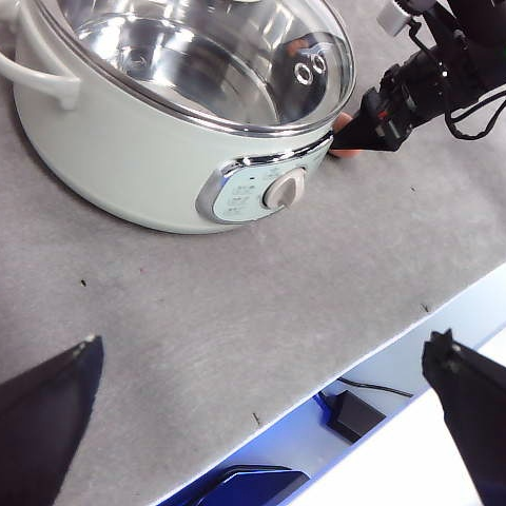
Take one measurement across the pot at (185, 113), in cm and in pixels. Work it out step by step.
True span: about 22.8 cm
Opposite edges: (19, 116), (335, 116)
Span in the image = 335 - 19 = 316 px
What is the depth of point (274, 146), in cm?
31.5
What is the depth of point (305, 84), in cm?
40.2
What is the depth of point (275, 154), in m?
0.320
